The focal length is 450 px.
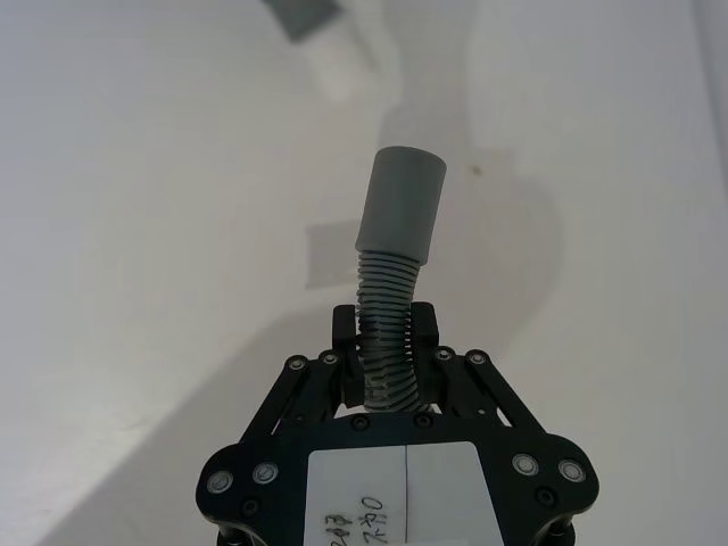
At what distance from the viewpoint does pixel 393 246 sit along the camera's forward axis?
0.17 metres

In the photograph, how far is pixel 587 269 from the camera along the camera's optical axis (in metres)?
0.24

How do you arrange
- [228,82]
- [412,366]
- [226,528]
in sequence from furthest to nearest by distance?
[228,82] → [412,366] → [226,528]

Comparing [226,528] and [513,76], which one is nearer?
[226,528]

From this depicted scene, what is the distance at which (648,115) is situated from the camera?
252 millimetres

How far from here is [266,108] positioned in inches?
8.39

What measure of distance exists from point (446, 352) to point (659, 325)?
16.6 centimetres

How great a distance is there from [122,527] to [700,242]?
0.34m

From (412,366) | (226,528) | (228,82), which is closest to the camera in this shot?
(226,528)

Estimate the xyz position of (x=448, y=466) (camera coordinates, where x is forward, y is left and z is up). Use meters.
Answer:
(0.102, -0.019, -0.045)

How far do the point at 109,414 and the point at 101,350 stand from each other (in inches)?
1.13

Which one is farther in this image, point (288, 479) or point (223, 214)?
point (223, 214)

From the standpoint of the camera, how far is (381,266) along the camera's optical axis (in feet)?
0.55

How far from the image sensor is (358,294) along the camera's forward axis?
0.17m

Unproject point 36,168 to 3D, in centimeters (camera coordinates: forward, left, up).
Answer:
(19.4, 14.4, 4.6)

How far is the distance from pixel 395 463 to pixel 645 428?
21.0 centimetres

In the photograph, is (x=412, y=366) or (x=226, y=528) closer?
(x=226, y=528)

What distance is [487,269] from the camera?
0.23 metres

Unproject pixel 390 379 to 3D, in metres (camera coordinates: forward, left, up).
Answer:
(0.163, -0.009, -0.039)

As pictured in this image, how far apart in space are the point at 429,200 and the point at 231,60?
0.12 metres

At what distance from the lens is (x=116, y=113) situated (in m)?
0.20

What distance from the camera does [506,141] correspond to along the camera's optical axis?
0.780 feet

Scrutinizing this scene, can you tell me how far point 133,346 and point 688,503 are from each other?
0.30 m
